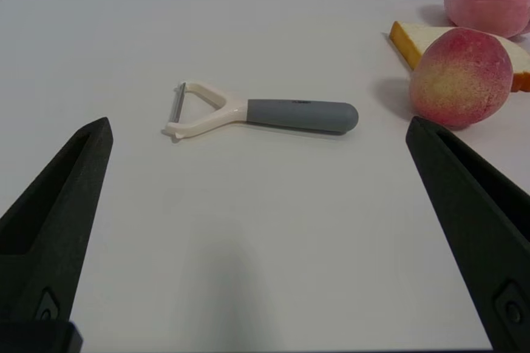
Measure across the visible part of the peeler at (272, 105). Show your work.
Real size ≈ 13.4 cm
Edges: (171, 110), (348, 103)
Size in the image = √((348 - 171)² + (110 - 103)²) = 177 px
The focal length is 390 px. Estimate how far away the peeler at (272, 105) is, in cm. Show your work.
Depth = focal length × real size / size in the image = 390 × 13.4 / 177 = 29.5 cm
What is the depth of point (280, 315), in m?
0.189
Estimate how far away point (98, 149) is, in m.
0.109
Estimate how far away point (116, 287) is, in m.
0.192
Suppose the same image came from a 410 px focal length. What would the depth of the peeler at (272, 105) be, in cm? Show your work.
Depth = focal length × real size / size in the image = 410 × 13.4 / 177 = 31.0 cm
